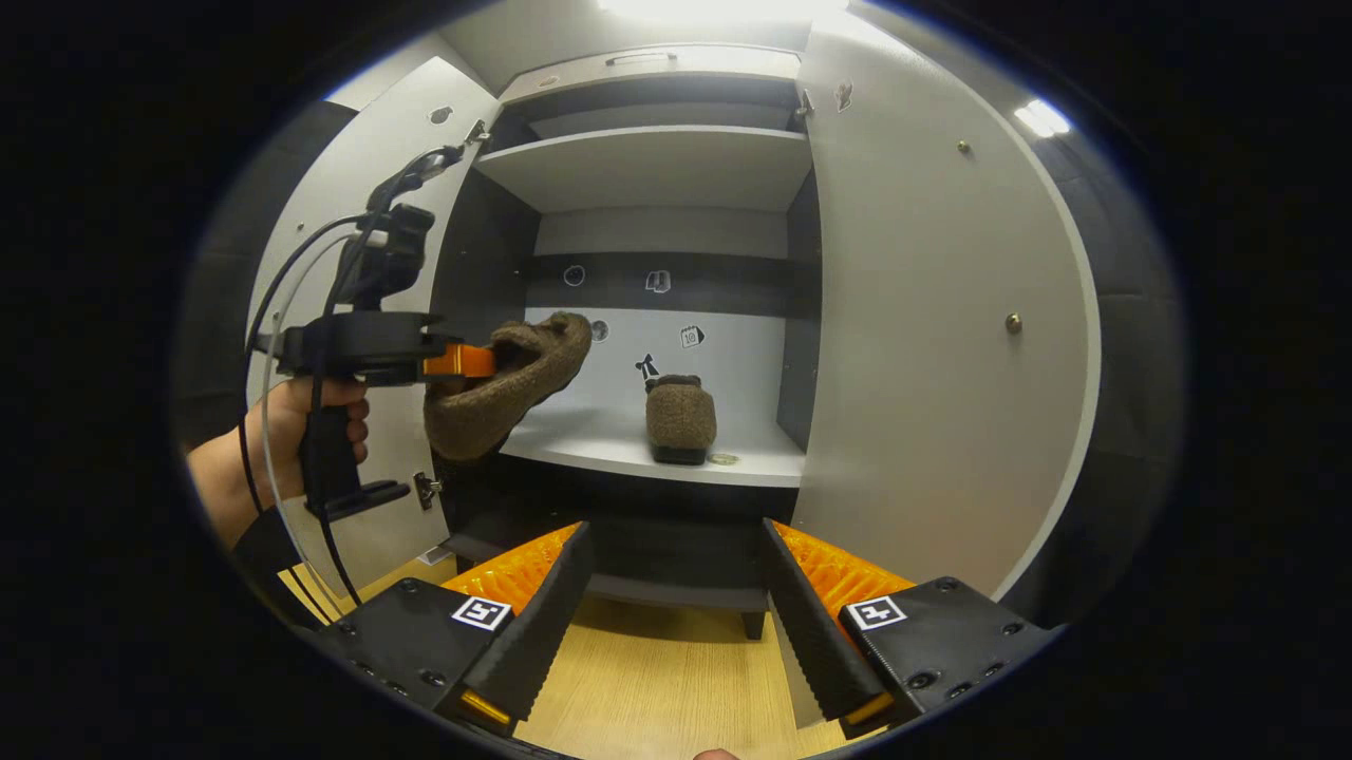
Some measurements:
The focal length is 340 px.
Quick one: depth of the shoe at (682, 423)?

Roughly 13.0 in from the viewpoint.

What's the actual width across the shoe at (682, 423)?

It measures about 2.7 in.

